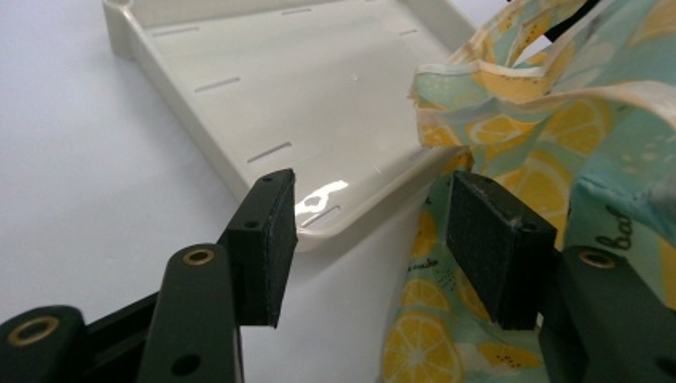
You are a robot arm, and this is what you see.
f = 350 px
Query: Measured from the camera, is the surface at <62, 147> farther than the surface at <349, 144>? True or false?
Result: False.
Query: Would you say the surface at <37, 209> is behind the surface at <372, 232>, depth-wise, from the camera's view? True or false?
Result: False.
Query: Camera-to-surface at <450, 40> range (mm)? Just the number.
Result: 385
Query: Report the depth value at the surface at <139, 205>. I need it in mm. Just the number.
Result: 187
